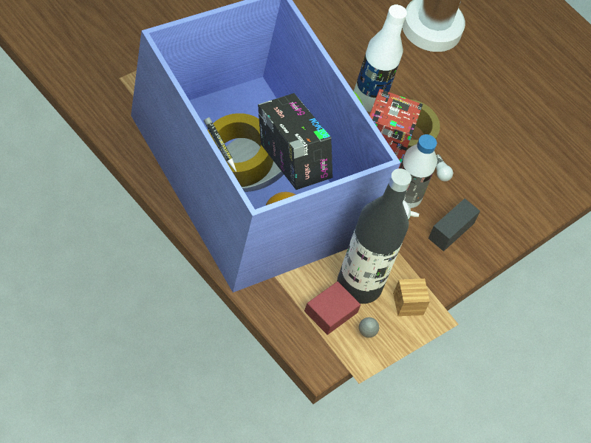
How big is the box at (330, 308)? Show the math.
Real span ≈ 7.4 cm
Edges: (314, 321), (350, 294)
Apparent span = √((350 - 314)² + (321 - 294)²) = 45 px
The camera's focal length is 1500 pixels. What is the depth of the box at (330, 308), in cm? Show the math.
Depth = focal length × real span / apparent span = 1500 × 7.4 / 45 = 246.7 cm
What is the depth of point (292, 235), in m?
2.333
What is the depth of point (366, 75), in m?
2.578
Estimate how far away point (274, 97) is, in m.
2.624
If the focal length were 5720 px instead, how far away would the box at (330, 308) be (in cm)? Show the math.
Depth = focal length × real span / apparent span = 5720 × 7.4 / 45 = 940.6 cm
